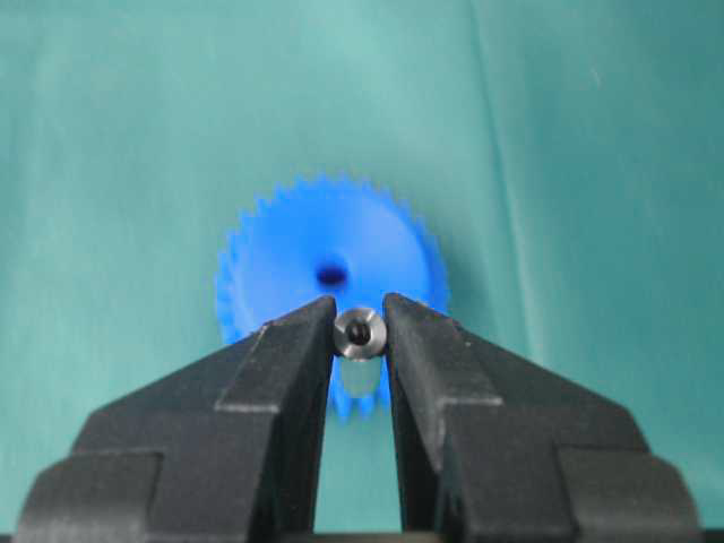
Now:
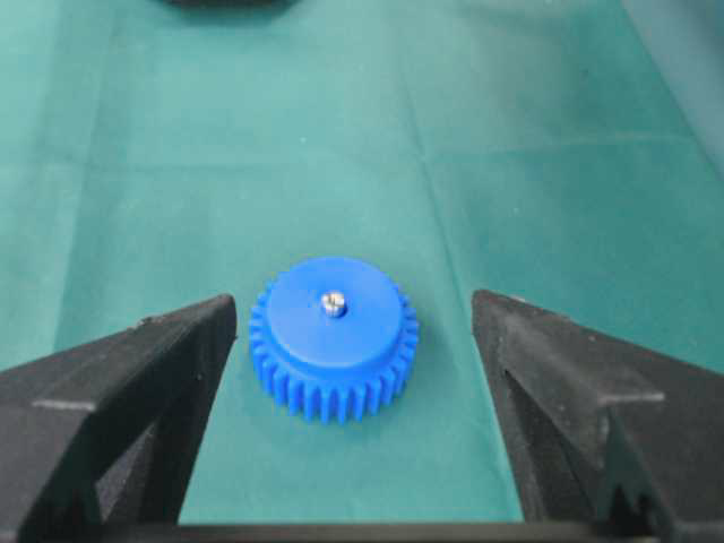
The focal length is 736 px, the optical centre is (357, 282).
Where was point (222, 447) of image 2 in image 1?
hidden
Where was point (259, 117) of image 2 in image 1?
out of view
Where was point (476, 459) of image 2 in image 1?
hidden
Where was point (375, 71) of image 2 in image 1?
out of view
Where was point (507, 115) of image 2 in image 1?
out of view
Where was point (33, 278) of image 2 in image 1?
out of view
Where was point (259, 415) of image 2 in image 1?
hidden
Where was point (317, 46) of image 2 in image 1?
out of view
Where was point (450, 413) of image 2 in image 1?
hidden
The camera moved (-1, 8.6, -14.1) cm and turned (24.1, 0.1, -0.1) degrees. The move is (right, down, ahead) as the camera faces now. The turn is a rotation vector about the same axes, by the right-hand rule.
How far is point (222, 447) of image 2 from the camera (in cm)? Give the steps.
Same point in image 1: hidden, so can't triangulate
Depth by eye ≈ 38.7 cm
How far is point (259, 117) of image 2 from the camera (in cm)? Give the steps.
Same point in image 1: out of view, so can't triangulate
Depth by eye ≈ 56.2 cm
